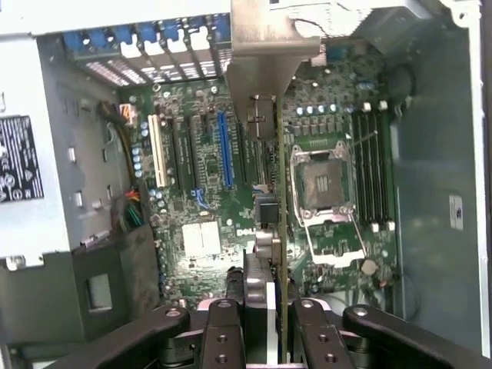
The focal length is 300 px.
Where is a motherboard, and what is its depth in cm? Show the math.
Pixel: (201, 164)
Edge pixels: (150, 204), (390, 160)
Span in pixels = √((390 - 150)² + (204 - 160)²) = 244 px
Physical span ≈ 30.5 cm
Depth = focal length × physical span / span in pixels = 300 × 30.5 / 244 = 37.5 cm
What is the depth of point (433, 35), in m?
0.259
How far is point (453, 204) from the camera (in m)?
0.269
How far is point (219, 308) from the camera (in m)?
0.103
